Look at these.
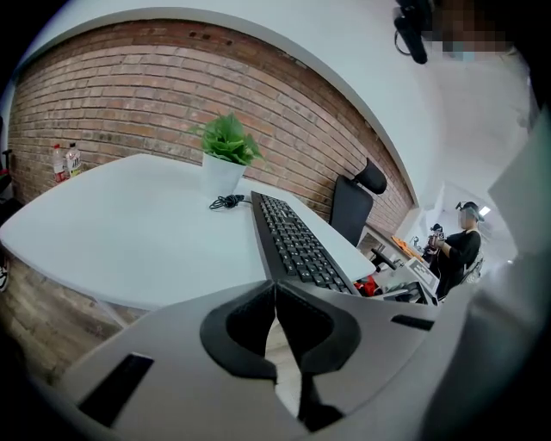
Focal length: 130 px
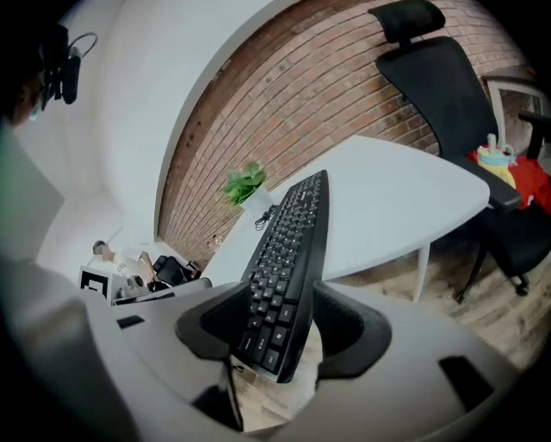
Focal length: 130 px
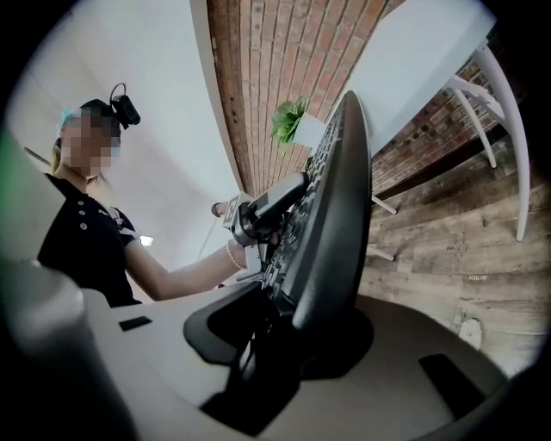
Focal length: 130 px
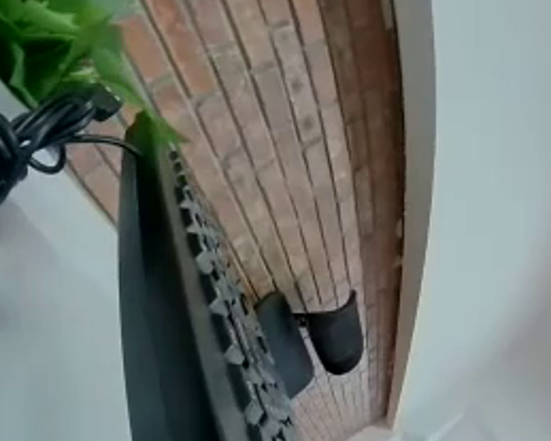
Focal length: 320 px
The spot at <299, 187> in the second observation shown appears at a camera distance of 38.1 centimetres.
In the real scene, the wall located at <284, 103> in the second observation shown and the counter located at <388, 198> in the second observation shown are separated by 61.2 centimetres, point to point.
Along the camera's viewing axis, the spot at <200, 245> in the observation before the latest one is 282.3 centimetres out.
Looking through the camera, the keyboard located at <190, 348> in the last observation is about 8.7 centimetres away.
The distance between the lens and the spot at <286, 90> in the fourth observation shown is 64.5 centimetres.
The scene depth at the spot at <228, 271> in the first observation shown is 14.2 centimetres.
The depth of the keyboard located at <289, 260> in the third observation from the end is 17.4 centimetres.
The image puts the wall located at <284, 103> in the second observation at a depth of 48.3 centimetres.
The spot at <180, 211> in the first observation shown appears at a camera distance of 19.7 centimetres.
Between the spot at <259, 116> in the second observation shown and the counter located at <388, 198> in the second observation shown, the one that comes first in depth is the counter located at <388, 198> in the second observation shown.
